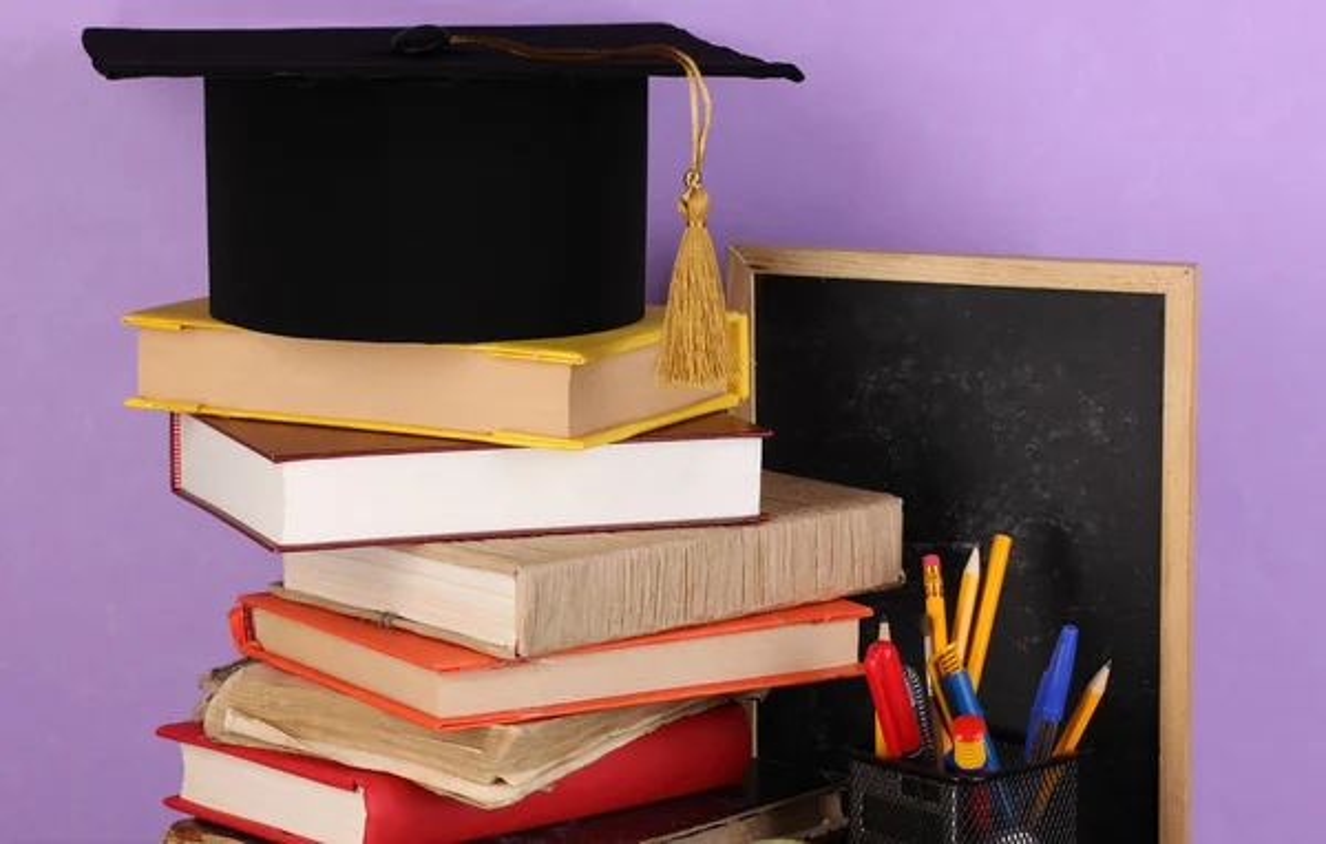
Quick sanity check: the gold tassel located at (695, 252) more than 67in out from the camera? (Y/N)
N.
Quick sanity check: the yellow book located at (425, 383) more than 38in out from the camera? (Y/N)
Y.
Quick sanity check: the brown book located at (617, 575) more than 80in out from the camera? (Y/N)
N.
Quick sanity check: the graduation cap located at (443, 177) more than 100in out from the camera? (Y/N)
N.
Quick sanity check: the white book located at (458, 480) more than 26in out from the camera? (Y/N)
Y.
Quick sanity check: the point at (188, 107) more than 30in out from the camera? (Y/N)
Y.
